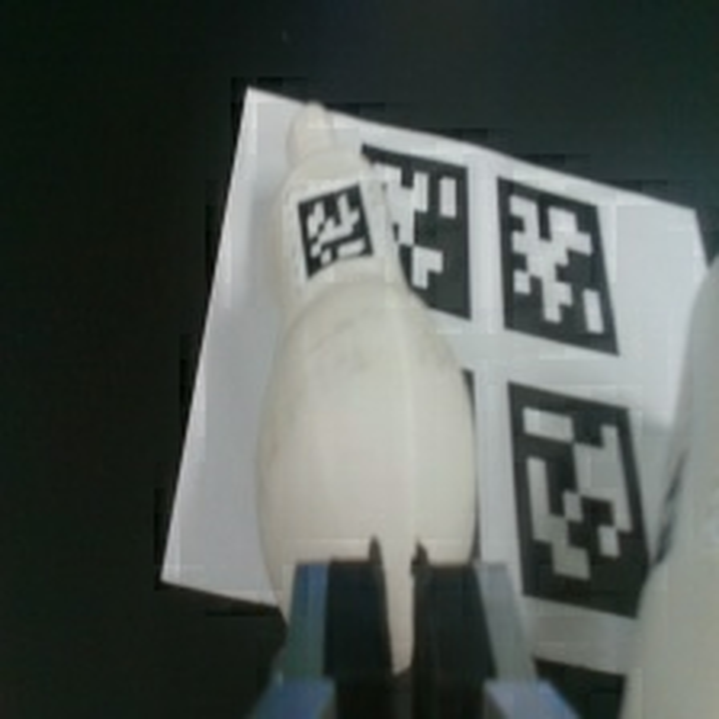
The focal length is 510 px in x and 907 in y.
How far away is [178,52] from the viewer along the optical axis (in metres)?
0.231

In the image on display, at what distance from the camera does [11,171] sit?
0.195 meters

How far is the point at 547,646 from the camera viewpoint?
0.161 metres

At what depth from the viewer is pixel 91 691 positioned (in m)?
0.140

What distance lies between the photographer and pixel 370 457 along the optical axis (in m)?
0.114

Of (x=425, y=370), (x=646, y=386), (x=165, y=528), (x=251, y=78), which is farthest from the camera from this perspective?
(x=251, y=78)

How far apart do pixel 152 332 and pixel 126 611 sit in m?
0.057

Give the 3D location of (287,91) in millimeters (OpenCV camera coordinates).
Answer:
(-35, -67, 232)

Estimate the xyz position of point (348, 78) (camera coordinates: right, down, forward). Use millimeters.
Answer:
(-8, -74, 241)

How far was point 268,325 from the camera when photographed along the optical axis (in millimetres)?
187

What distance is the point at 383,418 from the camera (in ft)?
0.378

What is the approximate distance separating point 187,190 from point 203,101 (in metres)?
0.032

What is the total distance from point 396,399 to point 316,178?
63mm

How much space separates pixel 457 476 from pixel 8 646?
4.97 inches

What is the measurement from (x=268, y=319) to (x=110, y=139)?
82 mm

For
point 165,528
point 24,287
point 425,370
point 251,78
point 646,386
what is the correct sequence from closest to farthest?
point 425,370 < point 165,528 < point 24,287 < point 646,386 < point 251,78

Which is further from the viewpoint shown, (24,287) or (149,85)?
(149,85)

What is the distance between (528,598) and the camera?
166 mm

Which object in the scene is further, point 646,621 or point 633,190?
point 633,190

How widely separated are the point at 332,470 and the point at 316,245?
0.048 metres

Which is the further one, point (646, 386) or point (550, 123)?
point (550, 123)

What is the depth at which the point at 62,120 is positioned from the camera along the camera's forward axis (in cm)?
20.7

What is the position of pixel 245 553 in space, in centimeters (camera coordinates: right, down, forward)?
(-3.7, 3.5, 15.8)
